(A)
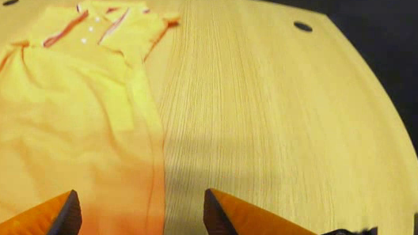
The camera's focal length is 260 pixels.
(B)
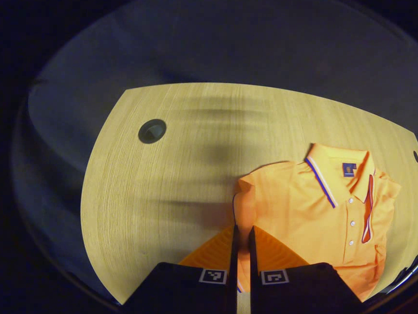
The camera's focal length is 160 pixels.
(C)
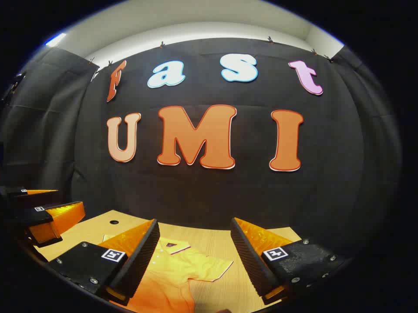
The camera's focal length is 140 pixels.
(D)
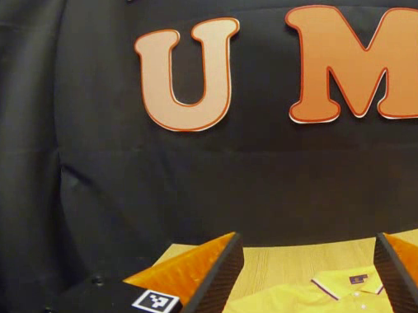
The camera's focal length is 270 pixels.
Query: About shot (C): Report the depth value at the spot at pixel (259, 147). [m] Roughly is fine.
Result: Maybe 0.55 metres.
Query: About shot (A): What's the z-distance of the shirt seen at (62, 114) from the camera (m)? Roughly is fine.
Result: Maybe 0.24 metres.
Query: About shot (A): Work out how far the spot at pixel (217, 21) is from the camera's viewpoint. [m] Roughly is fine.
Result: The spot at pixel (217, 21) sits about 0.50 metres away.
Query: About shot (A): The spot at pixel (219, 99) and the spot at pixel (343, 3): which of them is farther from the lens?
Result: The spot at pixel (343, 3) is more distant.
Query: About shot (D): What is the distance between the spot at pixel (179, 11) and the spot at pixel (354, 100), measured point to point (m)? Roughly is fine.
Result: That's roughly 0.56 metres.
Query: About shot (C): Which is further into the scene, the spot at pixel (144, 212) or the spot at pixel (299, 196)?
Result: I think the spot at pixel (144, 212).
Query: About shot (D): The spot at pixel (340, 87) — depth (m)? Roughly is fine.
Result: I'd estimate 0.56 metres.
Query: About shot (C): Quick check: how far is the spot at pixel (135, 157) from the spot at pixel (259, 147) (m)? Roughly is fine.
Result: It comes to 0.58 metres.
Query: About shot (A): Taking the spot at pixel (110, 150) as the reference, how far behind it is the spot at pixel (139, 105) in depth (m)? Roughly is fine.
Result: Something like 0.05 metres.
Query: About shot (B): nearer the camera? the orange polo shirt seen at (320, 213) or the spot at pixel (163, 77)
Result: The orange polo shirt seen at (320, 213) is nearer.
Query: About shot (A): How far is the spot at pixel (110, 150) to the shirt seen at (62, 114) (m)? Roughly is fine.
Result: Close to 0.08 metres.
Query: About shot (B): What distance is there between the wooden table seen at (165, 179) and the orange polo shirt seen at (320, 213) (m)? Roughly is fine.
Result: Approximately 0.27 metres.
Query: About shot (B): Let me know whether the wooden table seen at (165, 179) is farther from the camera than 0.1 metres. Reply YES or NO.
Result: YES
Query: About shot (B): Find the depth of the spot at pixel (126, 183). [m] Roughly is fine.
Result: 0.25 metres.
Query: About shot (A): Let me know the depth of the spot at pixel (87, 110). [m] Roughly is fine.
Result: It's 0.25 metres away.
